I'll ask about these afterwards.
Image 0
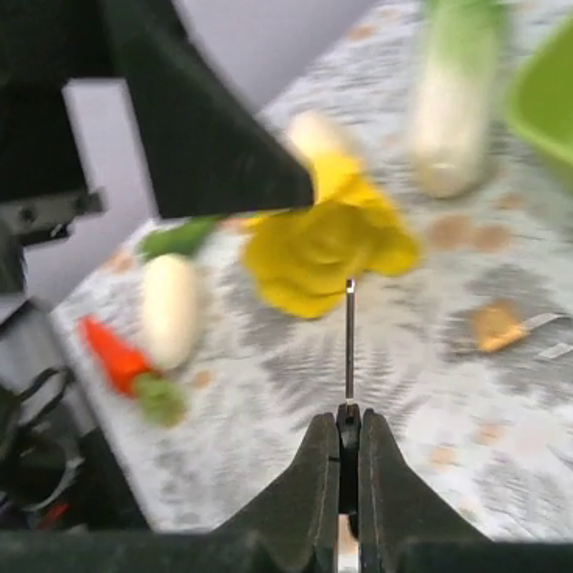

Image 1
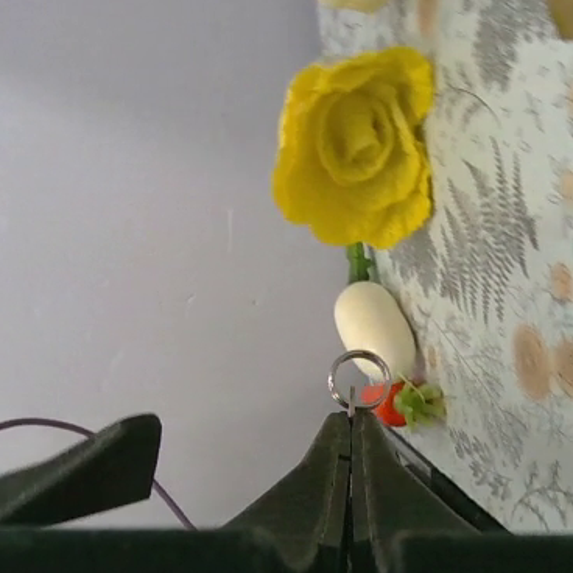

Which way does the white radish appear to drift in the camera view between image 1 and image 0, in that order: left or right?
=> left
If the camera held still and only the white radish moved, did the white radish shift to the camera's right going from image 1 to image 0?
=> no
